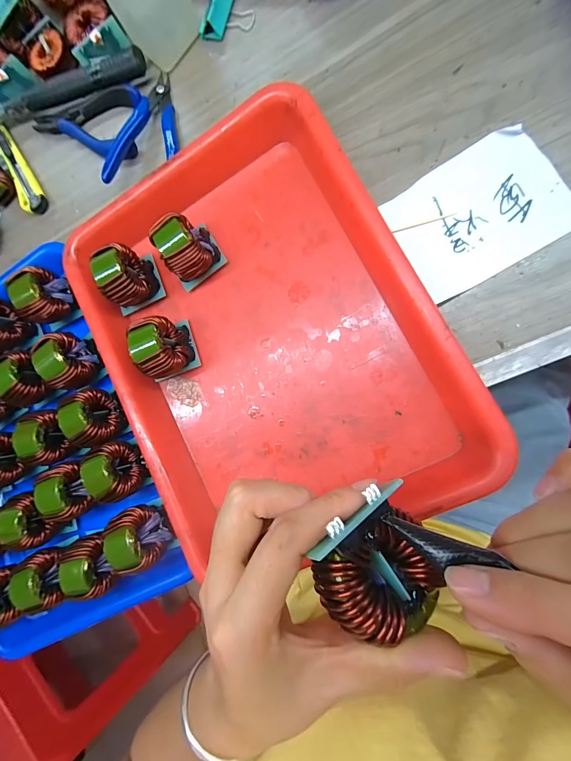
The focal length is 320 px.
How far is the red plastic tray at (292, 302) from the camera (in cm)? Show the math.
Edge pixels: (237, 106), (477, 500)
Physical size ≈ 37.4 cm
Size in pixels = √((477 − 237)² + (500 − 106)²) = 461 px
Depth = focal length × physical size ÷ size in pixels = 320 × 37.4 ÷ 461 = 26.0 cm
